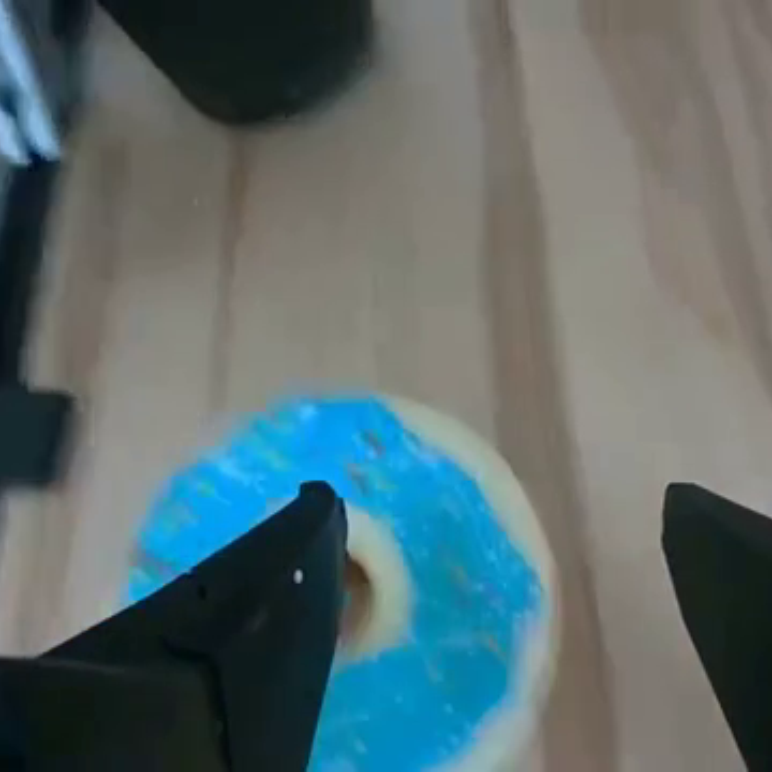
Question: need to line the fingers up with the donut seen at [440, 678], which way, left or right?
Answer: left

